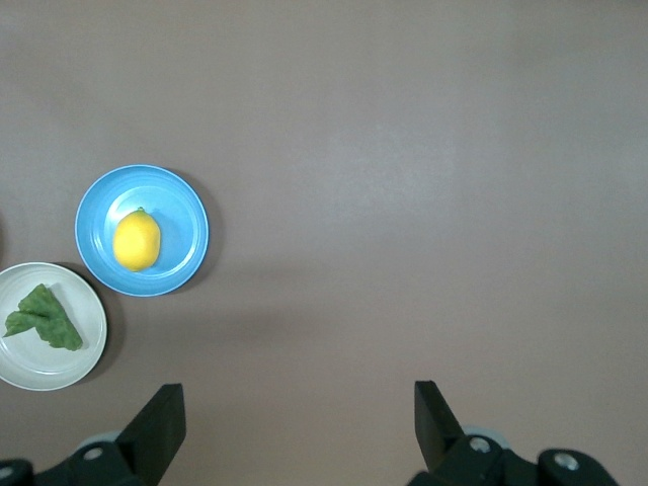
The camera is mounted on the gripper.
Q: So how far away from us is the beige-pink plate near (41, 366) in this picture?
Options: 36 cm | 61 cm | 103 cm | 21 cm
A: 61 cm
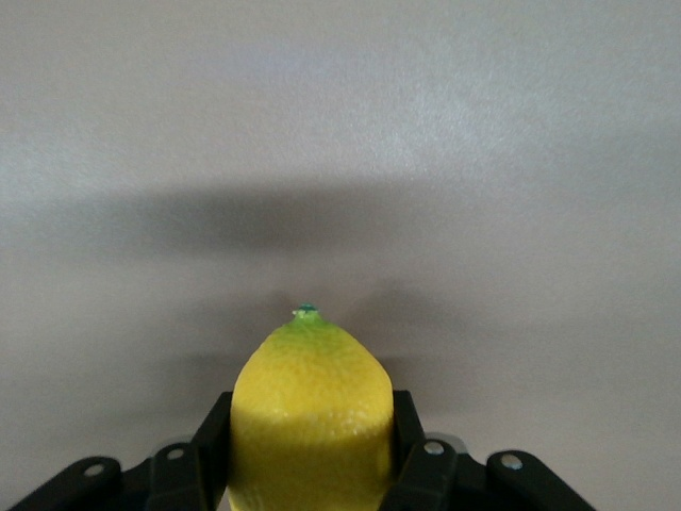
Q: So how far away from us is the lemon near (310, 410) in this picture?
Options: 6 cm | 12 cm | 3 cm | 2 cm
A: 12 cm
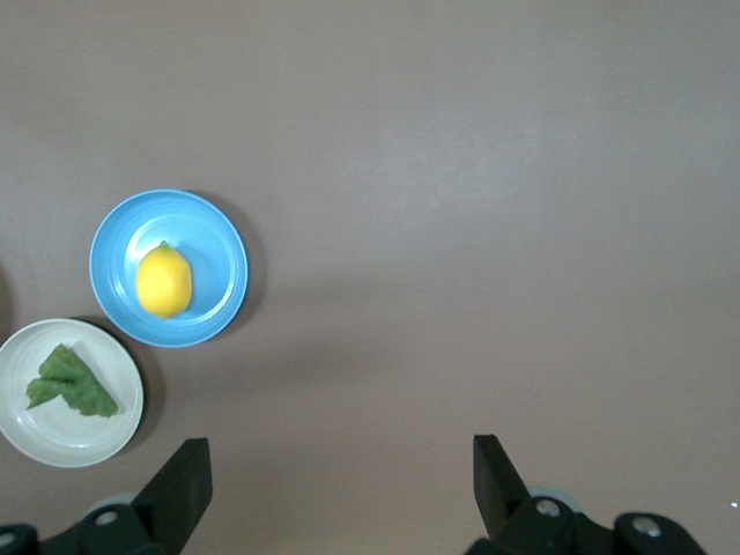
Q: So how far away from us is the lettuce near (73, 385) in this picture?
Options: 108 cm | 58 cm
A: 58 cm
